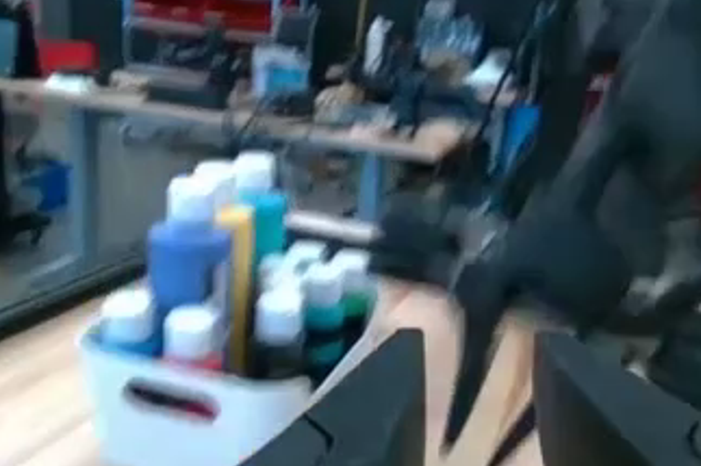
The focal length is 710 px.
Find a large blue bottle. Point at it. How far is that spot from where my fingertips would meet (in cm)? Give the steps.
Where the fingertips would meet: pixel (483, 367), depth: about 11.0 cm
Large blue bottle: pixel (187, 246), depth: about 40.8 cm
Ahead = object depth - fingertip depth = 40.8 - 11.0 = 29.8 cm
Right of the fingertips: about -14.4 cm
Down from the fingertips: about -1.8 cm
Straight-line distance = sqrt(ahead^2 + right^2 + down^2) = sqrt(29.8^2 + (-14.4)^2 + (-1.8)^2) = 33.1 cm
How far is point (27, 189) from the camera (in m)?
3.016
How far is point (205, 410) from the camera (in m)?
0.389
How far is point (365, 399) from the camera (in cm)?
8.0
